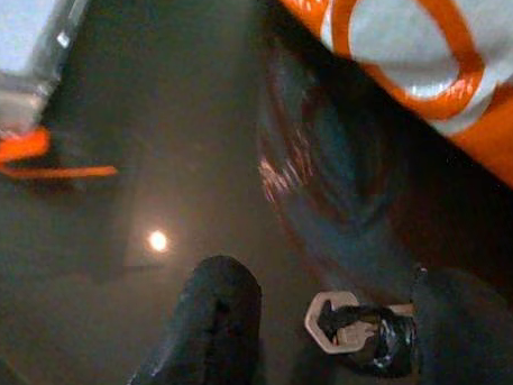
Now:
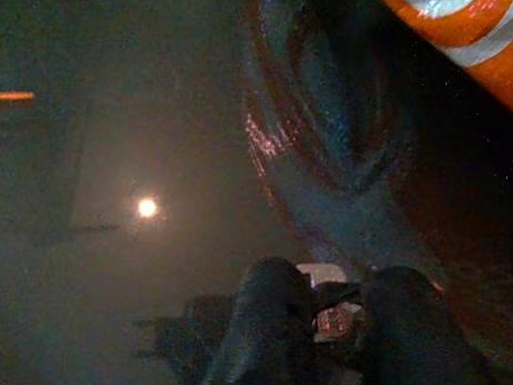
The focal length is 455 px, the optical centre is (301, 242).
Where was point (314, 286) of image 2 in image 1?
[335, 310]
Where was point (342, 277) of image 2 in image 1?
[356, 302]
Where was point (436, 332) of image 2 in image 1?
on the gripper
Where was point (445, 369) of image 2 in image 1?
on the gripper
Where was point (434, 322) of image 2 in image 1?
on the gripper
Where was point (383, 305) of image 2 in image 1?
on the gripper
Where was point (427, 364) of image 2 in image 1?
on the gripper
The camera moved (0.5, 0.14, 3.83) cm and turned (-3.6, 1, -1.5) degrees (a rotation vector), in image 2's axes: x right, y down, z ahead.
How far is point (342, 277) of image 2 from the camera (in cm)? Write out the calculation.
In image 1: (356, 302)
Lens distortion: small
With the camera's turn undone = (356, 302) rotated by (3.6, -1, 1.5) degrees = (346, 274)
Shift in x = 346 - 342 = 4 px, too small to triangulate
Depth ~ 10.5 cm
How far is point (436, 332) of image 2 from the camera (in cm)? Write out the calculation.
In image 1: it moves with the camera, so can't triangulate
Depth ~ 7.1 cm
